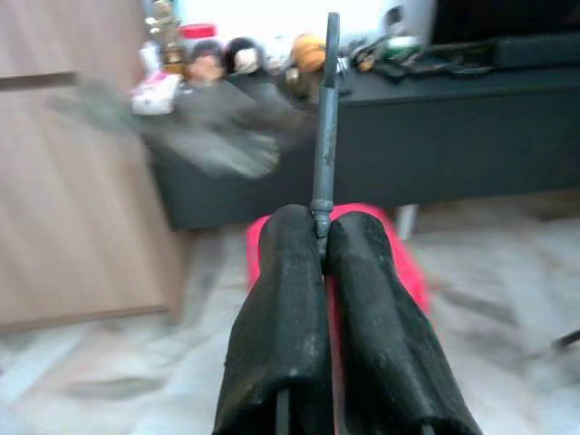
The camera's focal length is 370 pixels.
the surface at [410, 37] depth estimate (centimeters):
115.1
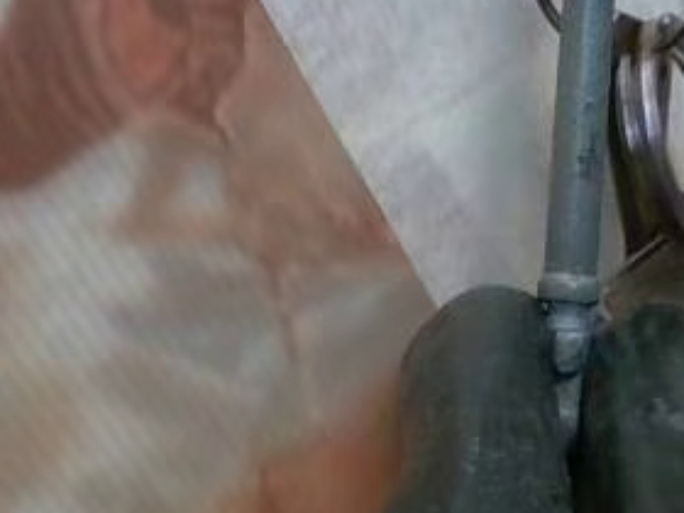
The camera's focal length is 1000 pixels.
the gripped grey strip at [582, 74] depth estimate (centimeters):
11.2
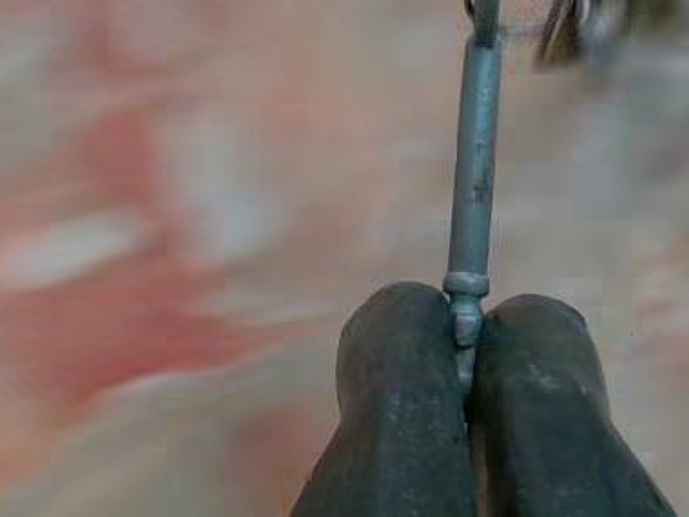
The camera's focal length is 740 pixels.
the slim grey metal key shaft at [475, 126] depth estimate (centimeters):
9.8
